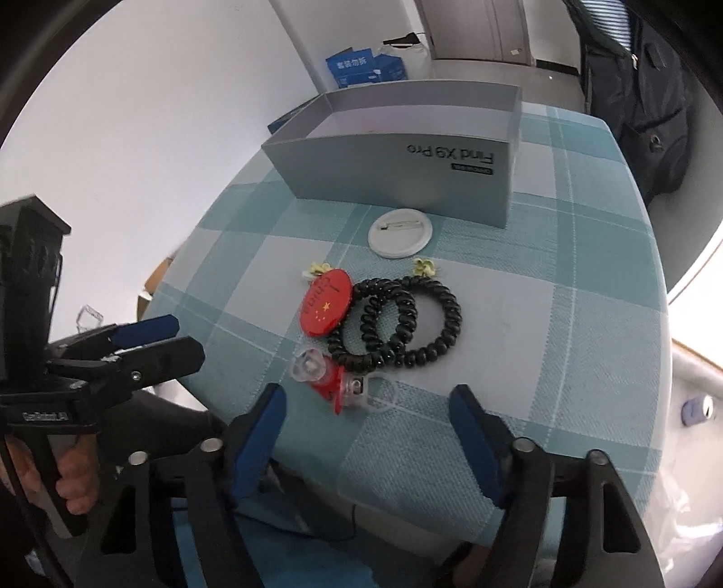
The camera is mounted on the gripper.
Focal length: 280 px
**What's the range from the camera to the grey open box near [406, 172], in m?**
around 0.151 m

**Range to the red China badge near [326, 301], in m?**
around 0.154 m

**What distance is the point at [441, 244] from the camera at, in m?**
around 0.162 m

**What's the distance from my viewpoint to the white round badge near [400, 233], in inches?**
around 6.8 in

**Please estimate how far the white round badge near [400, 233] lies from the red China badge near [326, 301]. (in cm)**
around 6.6 cm

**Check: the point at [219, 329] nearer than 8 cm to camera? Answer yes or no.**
no

